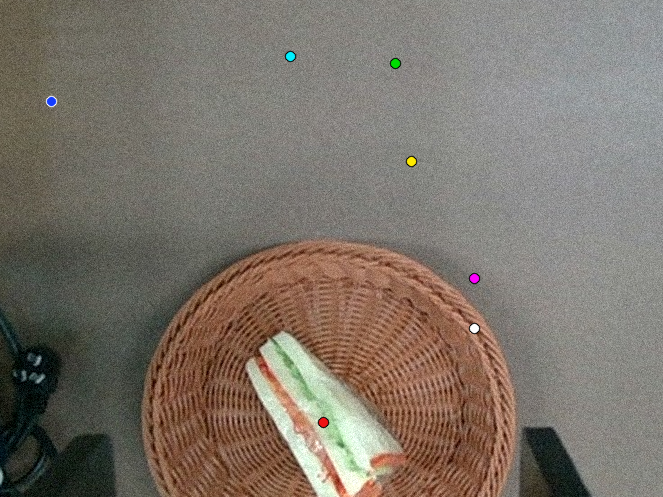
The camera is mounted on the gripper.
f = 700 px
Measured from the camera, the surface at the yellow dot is 572 mm away.
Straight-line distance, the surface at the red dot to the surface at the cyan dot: 288 mm.
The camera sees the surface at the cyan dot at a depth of 567 mm.
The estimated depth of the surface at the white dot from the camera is 534 mm.
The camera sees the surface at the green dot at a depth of 560 mm.
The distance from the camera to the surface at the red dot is 521 mm.
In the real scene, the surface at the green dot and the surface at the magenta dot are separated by 190 mm, point to point.
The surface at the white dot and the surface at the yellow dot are 146 mm apart.
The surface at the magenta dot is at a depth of 584 mm.
